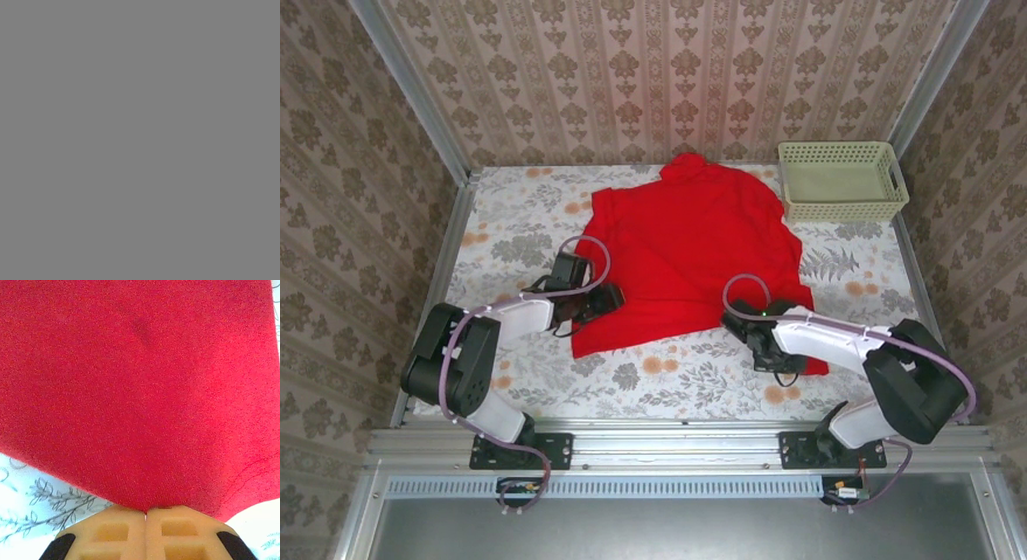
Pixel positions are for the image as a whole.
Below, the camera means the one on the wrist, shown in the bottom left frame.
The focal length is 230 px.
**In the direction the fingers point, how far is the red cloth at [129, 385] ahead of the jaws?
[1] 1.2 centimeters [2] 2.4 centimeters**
2

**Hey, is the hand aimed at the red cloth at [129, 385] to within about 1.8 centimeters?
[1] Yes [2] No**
2

